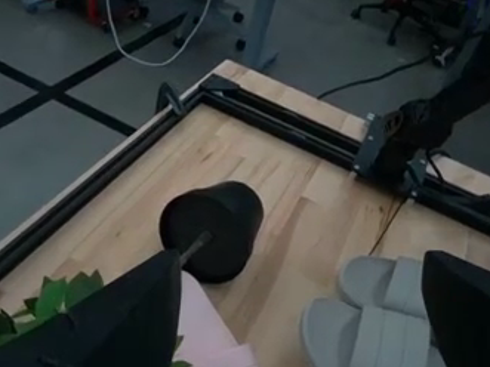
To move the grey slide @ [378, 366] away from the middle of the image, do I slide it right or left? right
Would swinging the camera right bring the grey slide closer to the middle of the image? yes
